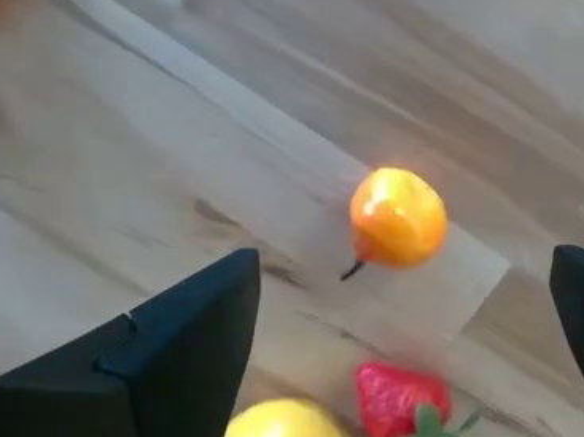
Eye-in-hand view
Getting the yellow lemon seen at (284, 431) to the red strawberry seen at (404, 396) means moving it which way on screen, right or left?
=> Right.
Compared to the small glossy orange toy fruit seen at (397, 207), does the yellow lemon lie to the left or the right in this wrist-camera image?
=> Left.
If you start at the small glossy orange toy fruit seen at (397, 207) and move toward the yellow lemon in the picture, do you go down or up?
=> Down.
